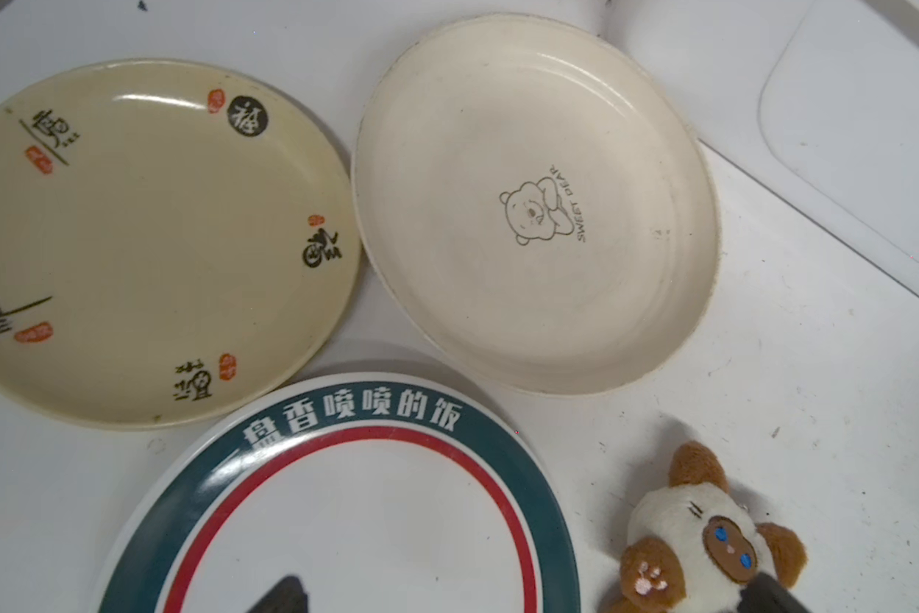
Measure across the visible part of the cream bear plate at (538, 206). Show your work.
Actual size ≈ 19.5 cm
Edge pixels: (414, 45), (658, 365)
Size in the image = √((658 - 414)² + (365 - 45)²) = 402 px
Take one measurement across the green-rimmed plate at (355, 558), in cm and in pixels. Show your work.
Actual size ≈ 17.7 cm
Edge pixels: (110, 569), (575, 569)
Size in the image = 575 - 110 = 465 px
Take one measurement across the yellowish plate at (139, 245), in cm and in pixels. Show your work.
Actual size ≈ 14.9 cm
Edge pixels: (104, 62), (170, 425)
Size in the image = √((170 - 104)² + (425 - 62)²) = 369 px
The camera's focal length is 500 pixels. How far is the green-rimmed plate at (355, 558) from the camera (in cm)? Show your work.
Depth = focal length · actual size / size in the image = 500 · 17.7 / 465 = 19.0 cm
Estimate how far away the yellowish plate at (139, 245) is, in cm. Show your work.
Depth = focal length · actual size / size in the image = 500 · 14.9 / 369 = 20.2 cm
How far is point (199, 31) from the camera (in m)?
0.24
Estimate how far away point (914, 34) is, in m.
0.21
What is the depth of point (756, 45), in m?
0.25
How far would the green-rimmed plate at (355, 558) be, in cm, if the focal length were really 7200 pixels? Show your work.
Depth = focal length · actual size / size in the image = 7200 · 17.7 / 465 = 274.1 cm
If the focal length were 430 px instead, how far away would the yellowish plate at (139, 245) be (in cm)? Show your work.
Depth = focal length · actual size / size in the image = 430 · 14.9 / 369 = 17.4 cm
